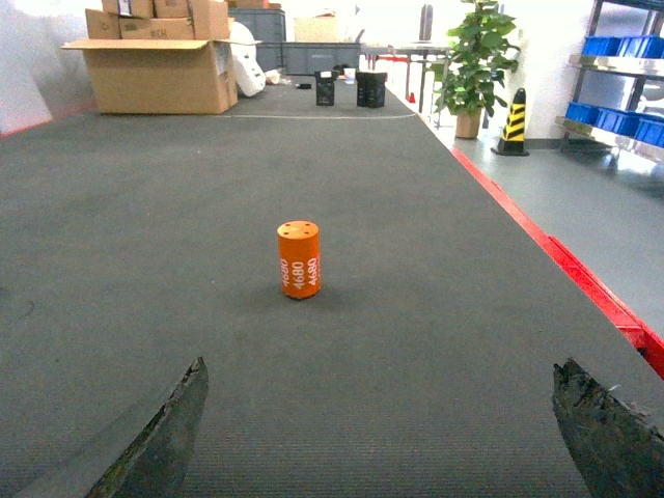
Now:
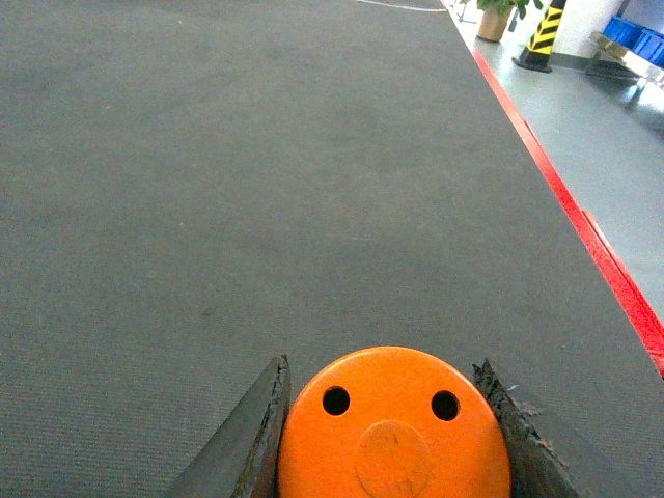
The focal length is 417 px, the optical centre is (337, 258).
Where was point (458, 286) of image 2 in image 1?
[444, 299]
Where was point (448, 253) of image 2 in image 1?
[434, 277]
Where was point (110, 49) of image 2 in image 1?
[145, 176]
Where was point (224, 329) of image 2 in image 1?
[254, 346]
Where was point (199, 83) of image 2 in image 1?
[217, 189]
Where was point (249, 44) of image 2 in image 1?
[254, 159]
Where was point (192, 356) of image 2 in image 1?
[230, 366]
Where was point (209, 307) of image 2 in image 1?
[240, 333]
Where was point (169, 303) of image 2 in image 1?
[209, 333]
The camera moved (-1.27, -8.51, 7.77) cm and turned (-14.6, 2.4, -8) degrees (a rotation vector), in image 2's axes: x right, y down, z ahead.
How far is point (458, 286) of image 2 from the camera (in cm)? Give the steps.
In image 1: (444, 299)
Lens distortion: small
With the camera's turn undone = (444, 299) rotated by (14.6, -2.4, 8) degrees = (427, 206)
Disparity in y = 206 - 286 = -80 px
Pixels from centre = 206 - 258 = -52 px
Depth = (focal length · move down - pixels from centre · move ahead) / disparity = (417 · (-8.51) - (-52) · 7.77) / (-80) = (-3548.67 - (-404.04)) / (-80) = -3144.63 / (-80) = 39.3 cm
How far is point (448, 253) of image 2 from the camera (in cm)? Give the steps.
In image 1: (434, 277)
Lens distortion: small
With the camera's turn undone = (434, 277) rotated by (14.6, -2.4, 8) degrees = (421, 182)
Disparity in y = 182 - 253 = -71 px
Pixels from centre = 182 - 258 = -76 px
Depth = (focal length · move down - pixels from centre · move ahead) / disparity = (417 · (-8.51) - (-76) · 7.77) / (-71) = (-3548.67 - (-590.52)) / (-71) = -2958.15 / (-71) = 41.7 cm
